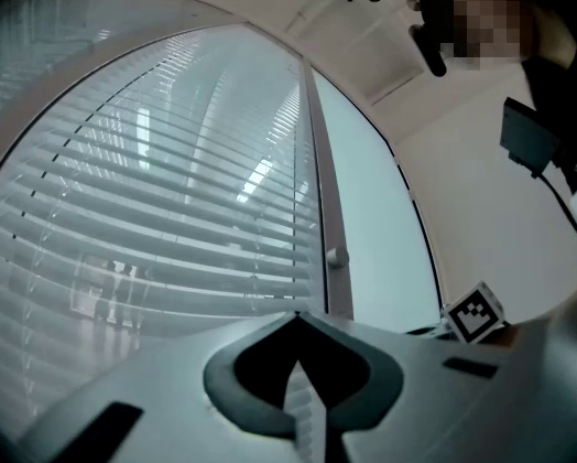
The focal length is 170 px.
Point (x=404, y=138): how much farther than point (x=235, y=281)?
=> 1.168 m
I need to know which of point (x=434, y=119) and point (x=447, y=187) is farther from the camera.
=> point (x=434, y=119)
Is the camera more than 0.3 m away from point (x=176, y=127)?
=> no
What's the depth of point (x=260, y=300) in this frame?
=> 0.155 m
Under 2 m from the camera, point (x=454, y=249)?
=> yes
